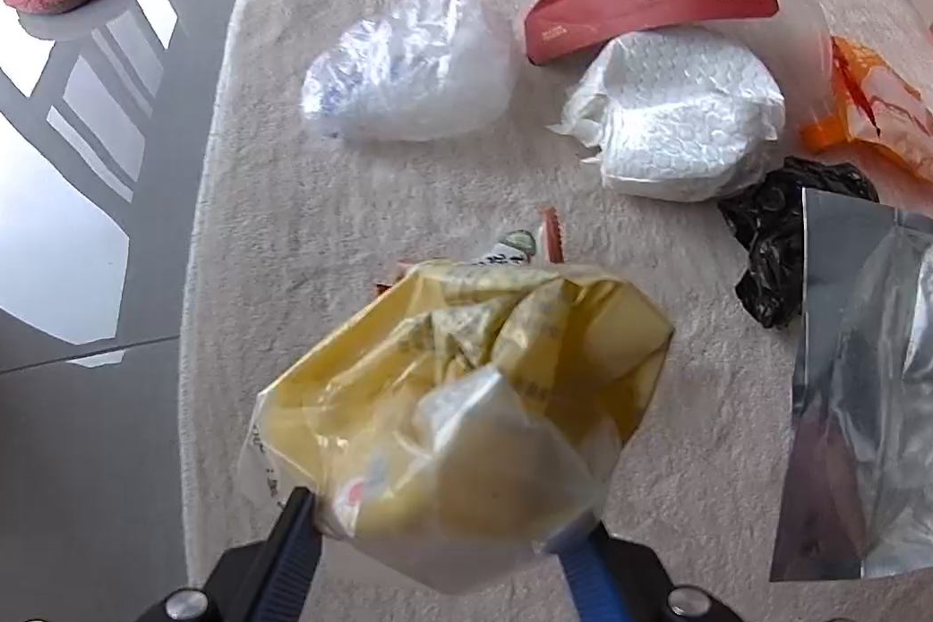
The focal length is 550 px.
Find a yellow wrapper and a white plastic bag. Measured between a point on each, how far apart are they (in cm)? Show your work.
Yellow wrapper: pixel (457, 425), depth: about 7.6 cm
White plastic bag: pixel (427, 70), depth: about 23.9 cm
Gap in the image plane: about 15.1 cm
Depth gap = 23.9 - 7.6 = 16.3 cm
Distance = sqrt(gap in the image plane^2 + depth gap^2) = sqrt(15.1^2 + 16.3^2) = 22.2 cm
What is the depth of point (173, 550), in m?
0.242
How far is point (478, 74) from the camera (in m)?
0.243
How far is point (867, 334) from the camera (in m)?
0.134
